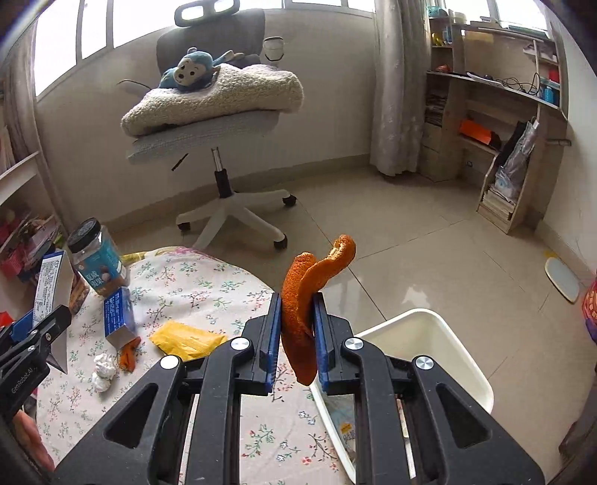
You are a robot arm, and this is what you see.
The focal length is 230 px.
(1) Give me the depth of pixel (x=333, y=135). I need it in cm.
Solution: That's 127.4 cm.
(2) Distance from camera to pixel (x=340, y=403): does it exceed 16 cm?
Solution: Yes.
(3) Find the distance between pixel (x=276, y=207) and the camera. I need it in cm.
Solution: It's 110.5 cm away.
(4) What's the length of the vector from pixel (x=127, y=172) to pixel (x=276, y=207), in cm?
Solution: approx 87.2 cm
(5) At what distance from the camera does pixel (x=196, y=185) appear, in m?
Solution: Close to 1.182 m.
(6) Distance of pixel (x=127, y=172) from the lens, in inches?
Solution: That's 37.8 in.
